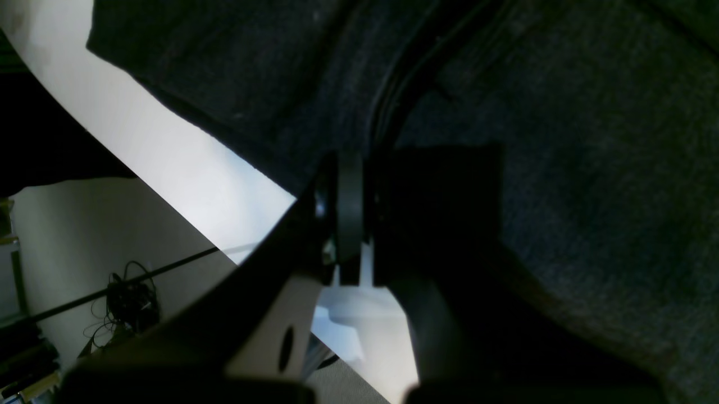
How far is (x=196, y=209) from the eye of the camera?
19.2cm

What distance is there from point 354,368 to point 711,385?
0.453 ft

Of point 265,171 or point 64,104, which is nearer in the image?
point 265,171

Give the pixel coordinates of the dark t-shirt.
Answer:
(561, 140)

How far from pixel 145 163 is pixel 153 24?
8.8cm

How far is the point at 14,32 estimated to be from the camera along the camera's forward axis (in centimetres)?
25.1

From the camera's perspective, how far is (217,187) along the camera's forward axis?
7.01 inches

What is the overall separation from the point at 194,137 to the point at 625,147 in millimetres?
198

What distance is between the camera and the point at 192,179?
0.187m

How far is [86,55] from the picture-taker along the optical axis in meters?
0.209

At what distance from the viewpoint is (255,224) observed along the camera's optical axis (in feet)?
0.559

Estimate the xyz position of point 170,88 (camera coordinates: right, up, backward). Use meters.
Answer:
(-0.101, 0.061, -0.163)

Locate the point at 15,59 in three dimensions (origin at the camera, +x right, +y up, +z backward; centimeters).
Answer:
(-30.7, 12.8, -26.7)

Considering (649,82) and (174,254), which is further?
(174,254)

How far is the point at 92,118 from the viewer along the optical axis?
22.4 cm

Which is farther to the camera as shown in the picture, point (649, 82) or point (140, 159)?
point (140, 159)

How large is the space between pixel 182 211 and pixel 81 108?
0.412 feet

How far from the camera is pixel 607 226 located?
10.1cm
